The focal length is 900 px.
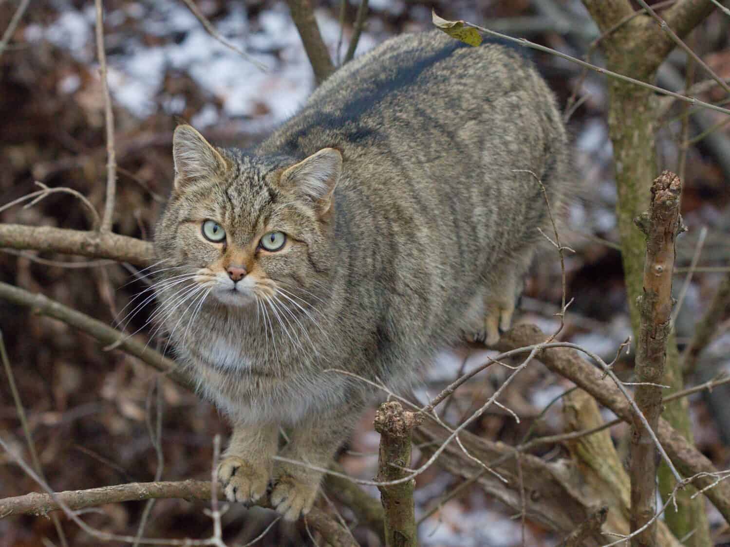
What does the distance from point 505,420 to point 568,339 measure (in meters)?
0.78

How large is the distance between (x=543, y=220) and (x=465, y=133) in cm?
73

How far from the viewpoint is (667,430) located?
3465 millimetres

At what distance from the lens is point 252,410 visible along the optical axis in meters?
3.51

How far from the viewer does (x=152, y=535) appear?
20.2ft

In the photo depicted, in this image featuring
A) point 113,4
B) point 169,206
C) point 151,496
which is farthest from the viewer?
point 113,4

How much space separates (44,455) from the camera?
591 cm

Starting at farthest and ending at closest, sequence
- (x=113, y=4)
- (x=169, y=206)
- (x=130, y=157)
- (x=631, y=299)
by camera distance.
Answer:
(x=113, y=4) > (x=130, y=157) > (x=631, y=299) > (x=169, y=206)

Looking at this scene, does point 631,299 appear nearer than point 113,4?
Yes

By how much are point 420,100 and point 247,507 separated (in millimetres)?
1851

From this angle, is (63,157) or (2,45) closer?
(2,45)

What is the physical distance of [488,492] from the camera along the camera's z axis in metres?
4.01

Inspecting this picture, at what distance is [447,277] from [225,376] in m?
1.05

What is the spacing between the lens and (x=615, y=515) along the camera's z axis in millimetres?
3996

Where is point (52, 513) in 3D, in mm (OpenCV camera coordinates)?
(-1265, 973, 3661)

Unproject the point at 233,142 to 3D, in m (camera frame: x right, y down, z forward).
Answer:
(-0.90, -0.90, 6.17)

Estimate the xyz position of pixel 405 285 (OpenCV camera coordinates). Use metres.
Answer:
(0.17, 0.05, 3.67)

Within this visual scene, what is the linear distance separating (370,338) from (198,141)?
99cm

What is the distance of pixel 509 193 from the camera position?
4.11m

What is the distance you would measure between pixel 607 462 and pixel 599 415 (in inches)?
9.9

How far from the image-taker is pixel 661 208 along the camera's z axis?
215 cm

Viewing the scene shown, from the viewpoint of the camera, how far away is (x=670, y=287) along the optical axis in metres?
2.34
